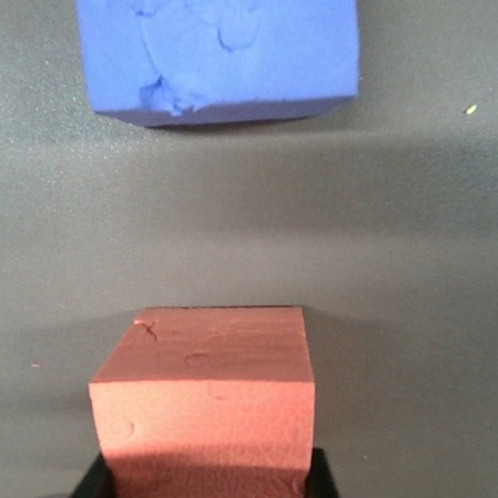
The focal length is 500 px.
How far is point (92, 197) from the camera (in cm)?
17.7
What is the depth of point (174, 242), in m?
0.181
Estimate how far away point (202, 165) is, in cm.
17.4
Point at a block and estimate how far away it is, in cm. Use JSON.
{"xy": [173, 54], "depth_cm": 11.2}
